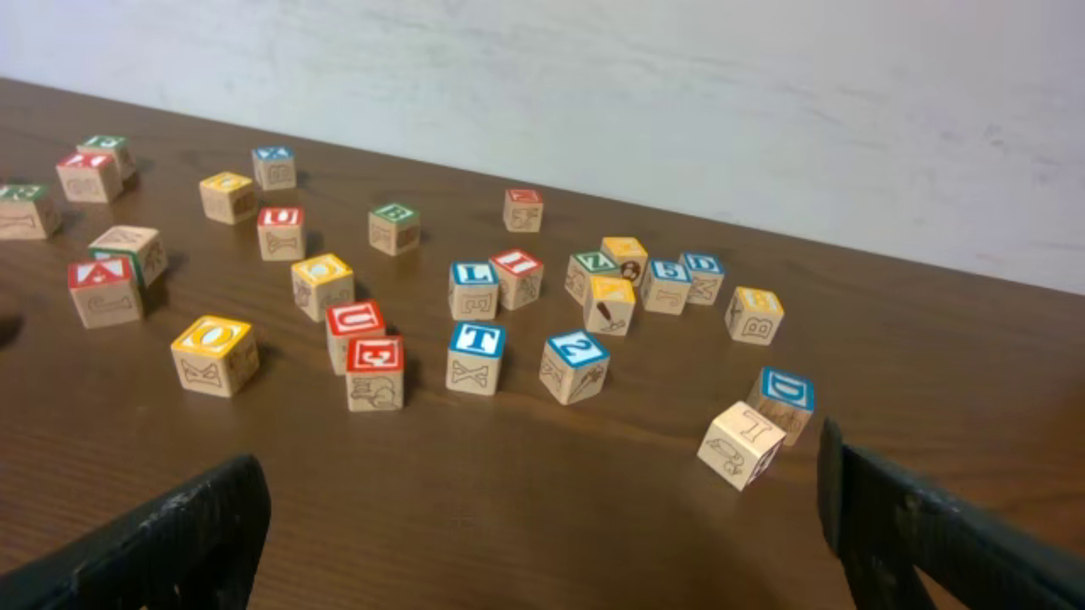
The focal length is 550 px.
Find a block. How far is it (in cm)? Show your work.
Position in the image: (743, 438)
Edge pixels: (717, 474), (761, 415)
Size in the image = sqrt((761 - 717)^2 + (474 - 415)^2) = 74 px
Real size: about 4.0 cm
Depth = focal length * real size / size in the image = 550 * 4.0 / 74 = 29.7 cm
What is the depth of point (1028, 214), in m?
0.54
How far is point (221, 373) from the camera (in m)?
0.29
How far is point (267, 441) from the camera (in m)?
0.28
